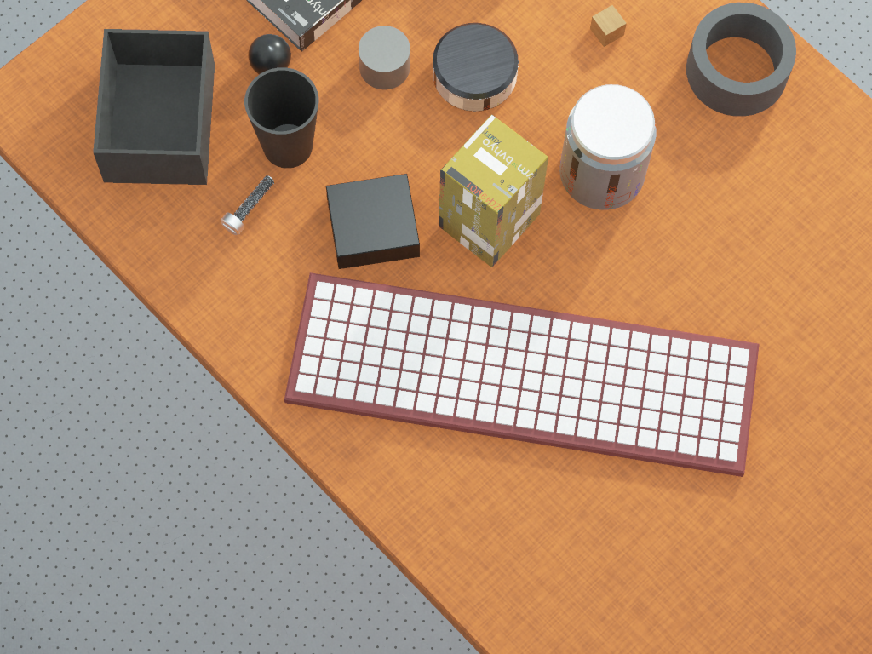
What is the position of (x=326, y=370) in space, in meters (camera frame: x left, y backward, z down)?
(0.103, -1.832, 0.041)

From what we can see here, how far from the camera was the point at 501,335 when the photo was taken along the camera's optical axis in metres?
1.846

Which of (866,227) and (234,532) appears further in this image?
(234,532)

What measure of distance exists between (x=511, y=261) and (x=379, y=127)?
7.61 inches

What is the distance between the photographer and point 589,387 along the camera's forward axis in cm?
182.9

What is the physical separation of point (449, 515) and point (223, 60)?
52.2 centimetres

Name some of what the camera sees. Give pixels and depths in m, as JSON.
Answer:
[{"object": "bin", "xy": [154, 106], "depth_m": 1.940}]

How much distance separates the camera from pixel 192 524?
8.574 ft

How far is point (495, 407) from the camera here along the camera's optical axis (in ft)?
5.975

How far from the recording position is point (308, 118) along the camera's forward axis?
190.1 centimetres

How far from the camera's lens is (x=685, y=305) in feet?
6.157

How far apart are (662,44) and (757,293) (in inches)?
11.08

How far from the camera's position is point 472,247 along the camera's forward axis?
188.1cm

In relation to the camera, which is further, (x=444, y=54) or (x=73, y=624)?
(x=73, y=624)

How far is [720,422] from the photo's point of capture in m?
1.822

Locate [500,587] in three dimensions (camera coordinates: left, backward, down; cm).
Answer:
(-5.9, -178.0, 23.8)

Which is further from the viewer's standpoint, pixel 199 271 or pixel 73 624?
pixel 73 624

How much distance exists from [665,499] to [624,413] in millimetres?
88
